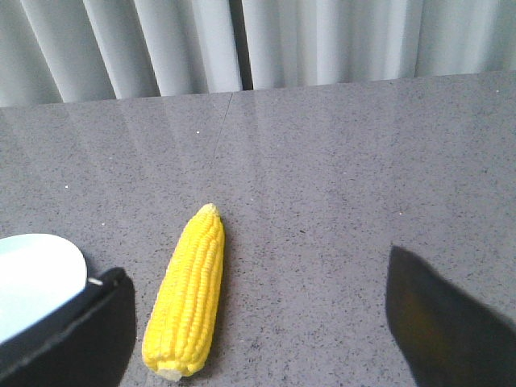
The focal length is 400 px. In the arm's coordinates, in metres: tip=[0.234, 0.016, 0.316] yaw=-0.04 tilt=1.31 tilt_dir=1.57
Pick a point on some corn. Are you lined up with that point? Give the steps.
Corn: pixel (188, 294)
Spot straight below the gripper: below the image
Offset right in the image: about -0.081 m
Offset up in the image: about 0.129 m
Image right, in the arm's axes = (cos(yaw), sin(yaw)) = (cos(-0.04), sin(-0.04)) = (0.999, -0.040)
Image up, in the arm's axes = (-sin(yaw), cos(yaw)) = (0.040, 0.999)
Move = offset right * image right + offset up * image up = -0.081 * (0.999, -0.040) + 0.129 * (0.040, 0.999) = (-0.076, 0.132) m
Goal = tip + move = (0.234, 0.016) + (-0.076, 0.132) = (0.158, 0.148) m
Distance to move = sqrt((-0.076)^2 + 0.132^2) = 0.152 m
Lined up (within 0.02 m)? 0.152 >= 0.02, so no
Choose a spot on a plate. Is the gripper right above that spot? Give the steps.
Plate: pixel (32, 271)
Spot straight below the gripper: below the image
Offset right in the image: about -0.264 m
Offset up in the image: about 0.206 m
Image right, in the arm's axes = (cos(yaw), sin(yaw)) = (cos(-0.04), sin(-0.04)) = (0.999, -0.040)
Image up, in the arm's axes = (-sin(yaw), cos(yaw)) = (0.040, 0.999)
Move = offset right * image right + offset up * image up = -0.264 * (0.999, -0.040) + 0.206 * (0.040, 0.999) = (-0.255, 0.216) m
Goal = tip + move = (0.234, 0.016) + (-0.255, 0.216) = (-0.021, 0.232) m
Distance to move = sqrt((-0.255)^2 + 0.216^2) = 0.334 m
Lined up (within 0.02 m)? 0.334 >= 0.02, so no
